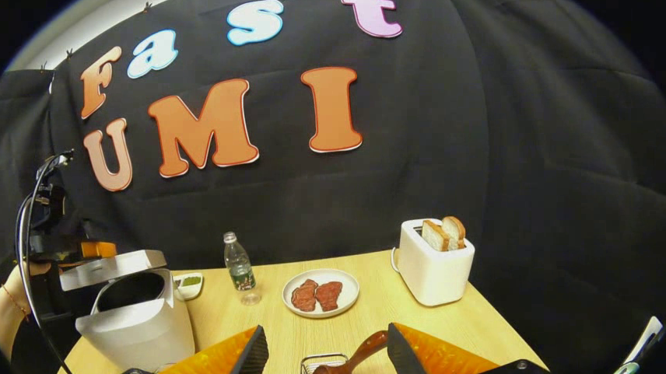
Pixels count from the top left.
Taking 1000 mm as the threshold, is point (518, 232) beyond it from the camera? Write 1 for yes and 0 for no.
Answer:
0
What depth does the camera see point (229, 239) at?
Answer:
568 mm.
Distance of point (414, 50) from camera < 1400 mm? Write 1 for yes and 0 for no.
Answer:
1
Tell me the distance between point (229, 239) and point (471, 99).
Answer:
924 mm.
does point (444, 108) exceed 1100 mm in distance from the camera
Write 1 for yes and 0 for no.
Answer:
0
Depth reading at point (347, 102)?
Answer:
736 mm.
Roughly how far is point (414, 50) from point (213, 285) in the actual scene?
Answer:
1118 mm.
